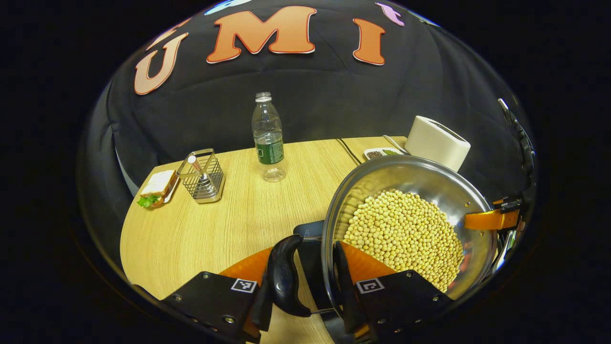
**Question:** If you measured from the camera, would the spot at pixel (418, 192) or the spot at pixel (233, 207) be closer?
**Answer:** spot at pixel (418, 192)

**Question:** If you measured from the camera, would the spot at pixel (306, 191) or the spot at pixel (299, 74) be closer?
**Answer:** spot at pixel (306, 191)

**Question:** If you measured from the camera, would the spot at pixel (411, 97) or the spot at pixel (267, 61) be closer?
**Answer:** spot at pixel (267, 61)

